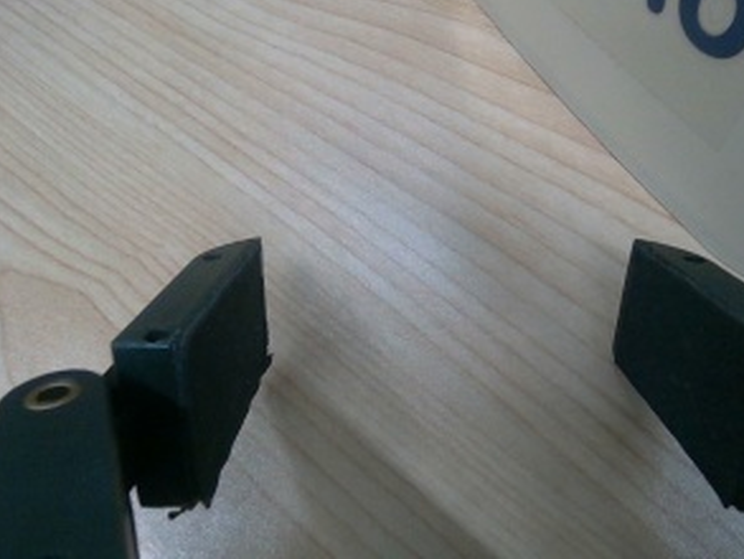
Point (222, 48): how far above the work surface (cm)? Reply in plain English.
Point (222, 48) is 0.0cm above the work surface.
